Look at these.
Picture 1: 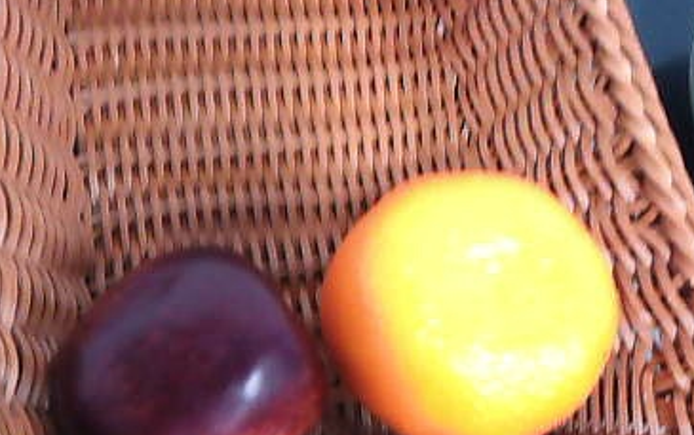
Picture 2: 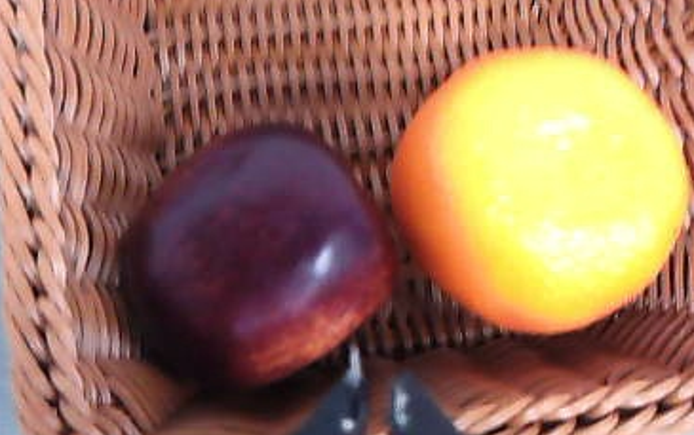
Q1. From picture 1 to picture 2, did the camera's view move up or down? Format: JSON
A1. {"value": "down"}

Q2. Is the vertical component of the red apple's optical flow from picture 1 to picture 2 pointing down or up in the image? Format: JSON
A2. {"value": "up"}

